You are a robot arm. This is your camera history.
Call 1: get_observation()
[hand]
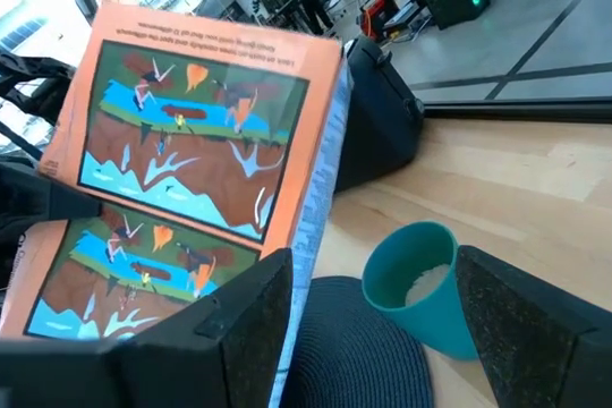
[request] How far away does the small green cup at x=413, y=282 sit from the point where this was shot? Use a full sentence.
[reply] The camera sees the small green cup at x=413, y=282 at a depth of 0.318 m.
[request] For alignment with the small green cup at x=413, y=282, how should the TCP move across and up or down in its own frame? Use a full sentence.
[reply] In its own frame, the gripper should go toward the small green cup at x=413, y=282 by 0.055 m right and 0.121 m down.
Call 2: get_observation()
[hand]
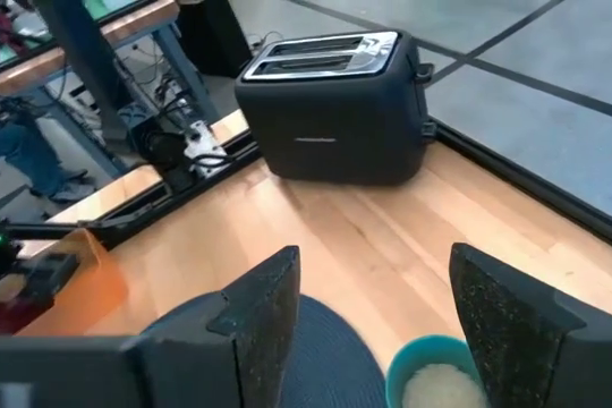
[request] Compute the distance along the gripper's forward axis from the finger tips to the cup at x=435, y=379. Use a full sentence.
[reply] The approach-axis offset between the TCP and the cup at x=435, y=379 is 0.142 m.
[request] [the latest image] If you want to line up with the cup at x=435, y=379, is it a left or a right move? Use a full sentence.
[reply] Relative to the gripper, the cup at x=435, y=379 is on the right.
